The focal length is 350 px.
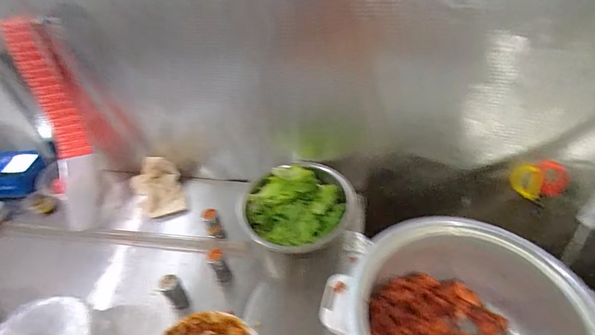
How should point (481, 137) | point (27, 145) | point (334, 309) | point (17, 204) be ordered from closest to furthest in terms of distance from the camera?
point (334, 309), point (481, 137), point (17, 204), point (27, 145)

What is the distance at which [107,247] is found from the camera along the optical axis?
89.2cm

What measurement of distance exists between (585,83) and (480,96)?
0.170m

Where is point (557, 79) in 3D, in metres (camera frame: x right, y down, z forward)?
(0.483, -0.164, 0.647)

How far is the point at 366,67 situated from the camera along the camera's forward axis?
0.939 metres

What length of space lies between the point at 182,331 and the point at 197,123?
1.866 feet

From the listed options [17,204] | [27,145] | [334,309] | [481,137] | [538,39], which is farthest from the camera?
[27,145]

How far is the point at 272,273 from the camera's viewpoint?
0.793m

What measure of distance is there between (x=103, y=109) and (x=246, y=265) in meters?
0.588

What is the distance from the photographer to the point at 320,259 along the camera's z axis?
766 millimetres

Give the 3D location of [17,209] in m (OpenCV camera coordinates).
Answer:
(-0.774, 0.116, 0.960)

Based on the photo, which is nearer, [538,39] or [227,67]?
[538,39]

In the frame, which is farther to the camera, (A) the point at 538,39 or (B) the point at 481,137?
(B) the point at 481,137

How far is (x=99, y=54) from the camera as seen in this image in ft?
2.852

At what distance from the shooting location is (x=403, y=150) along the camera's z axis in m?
0.857

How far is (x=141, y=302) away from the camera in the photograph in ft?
2.513

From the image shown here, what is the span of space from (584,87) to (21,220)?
1.344 meters

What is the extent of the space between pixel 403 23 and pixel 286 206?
496 mm

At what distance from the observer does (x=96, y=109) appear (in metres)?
0.965

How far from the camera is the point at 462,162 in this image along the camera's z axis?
822mm

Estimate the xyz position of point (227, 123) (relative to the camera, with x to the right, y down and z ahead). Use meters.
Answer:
(-0.195, -0.123, 0.971)

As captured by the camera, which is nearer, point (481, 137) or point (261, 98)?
point (481, 137)

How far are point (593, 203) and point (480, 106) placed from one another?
0.361 m
